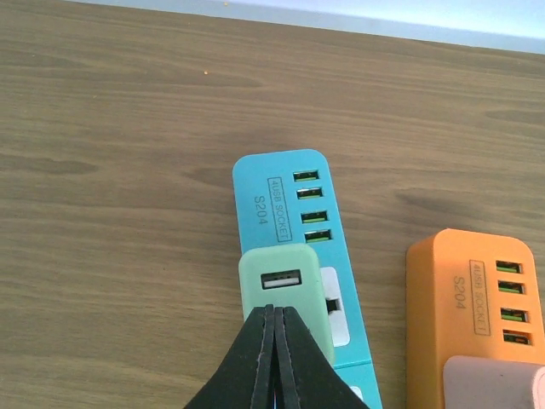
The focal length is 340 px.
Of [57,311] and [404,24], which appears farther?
[404,24]

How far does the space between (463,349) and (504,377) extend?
0.035 meters

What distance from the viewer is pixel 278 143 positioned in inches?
8.16

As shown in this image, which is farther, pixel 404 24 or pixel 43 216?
pixel 404 24

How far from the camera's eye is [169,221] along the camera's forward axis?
187 mm

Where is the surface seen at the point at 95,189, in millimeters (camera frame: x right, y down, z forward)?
(-101, -11, 191)

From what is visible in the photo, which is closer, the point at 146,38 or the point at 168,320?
the point at 168,320

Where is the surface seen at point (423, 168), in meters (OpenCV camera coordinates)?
(0.095, -0.025, 0.206)

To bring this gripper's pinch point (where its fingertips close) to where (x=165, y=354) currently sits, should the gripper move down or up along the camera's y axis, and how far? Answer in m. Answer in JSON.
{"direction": "down", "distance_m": 0.038}

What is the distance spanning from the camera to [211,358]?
0.164 meters

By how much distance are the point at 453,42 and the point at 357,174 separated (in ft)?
0.475

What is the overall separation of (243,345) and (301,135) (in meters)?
0.160

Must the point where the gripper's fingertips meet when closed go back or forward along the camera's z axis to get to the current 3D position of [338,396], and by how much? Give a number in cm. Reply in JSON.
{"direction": "back", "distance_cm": 4.2}

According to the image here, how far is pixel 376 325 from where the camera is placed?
0.173m

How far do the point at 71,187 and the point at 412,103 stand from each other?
220mm

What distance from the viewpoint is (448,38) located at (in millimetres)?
253

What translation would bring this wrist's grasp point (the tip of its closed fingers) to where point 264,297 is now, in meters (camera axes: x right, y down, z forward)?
(-0.003, -0.004, 0.015)

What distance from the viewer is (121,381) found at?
15.8 centimetres

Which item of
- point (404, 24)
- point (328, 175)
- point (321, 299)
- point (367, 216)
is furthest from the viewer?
point (404, 24)

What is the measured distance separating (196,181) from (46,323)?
0.105m

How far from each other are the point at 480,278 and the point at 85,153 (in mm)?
222

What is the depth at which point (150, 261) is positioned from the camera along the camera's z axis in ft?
0.587

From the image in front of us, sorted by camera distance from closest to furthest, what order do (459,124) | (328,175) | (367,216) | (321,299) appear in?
(321,299)
(328,175)
(367,216)
(459,124)

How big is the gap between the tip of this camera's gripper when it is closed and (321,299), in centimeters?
2.5

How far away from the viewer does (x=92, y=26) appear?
23.2cm

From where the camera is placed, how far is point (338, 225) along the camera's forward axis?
0.159 metres

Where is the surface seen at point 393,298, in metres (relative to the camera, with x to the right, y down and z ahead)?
(0.066, 0.049, 0.178)
